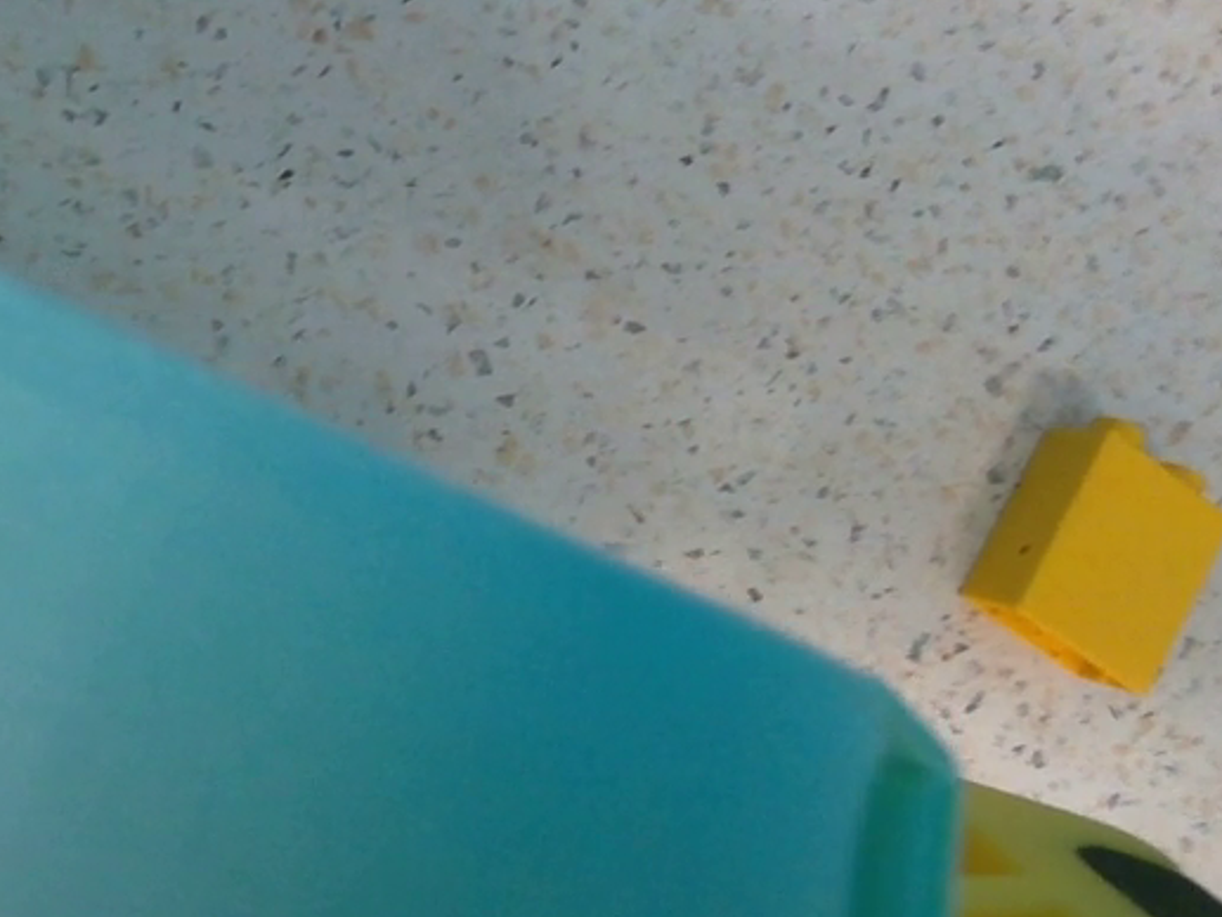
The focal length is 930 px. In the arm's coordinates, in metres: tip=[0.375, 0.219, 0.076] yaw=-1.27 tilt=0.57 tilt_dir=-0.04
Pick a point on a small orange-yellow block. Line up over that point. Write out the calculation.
Small orange-yellow block: pixel (1097, 549)
Spot straight below the gripper: (418, 644)
Gap right in the picture ≈ 0.120 m
Gap up in the picture ≈ 0.014 m
Picture right, in the arm's axes = (cos(yaw), sin(yaw)) = (cos(-1.27), sin(-1.27)) = (0.296, -0.955)
Picture up, in the arm's axes = (-sin(yaw), cos(yaw)) = (0.955, 0.296)
Move = gap right × picture right + gap up × picture up = 0.120 × (0.296, -0.955) + 0.014 × (0.955, 0.296) = (0.049, -0.110) m
Target = tip + move = (0.375, 0.219) + (0.049, -0.110) = (0.424, 0.109) m
Distance to move = √(0.049² + (-0.110)²) = 0.120 m
Lined up before moving (within 0.02 m)? 0.120 ≥ 0.02, so no
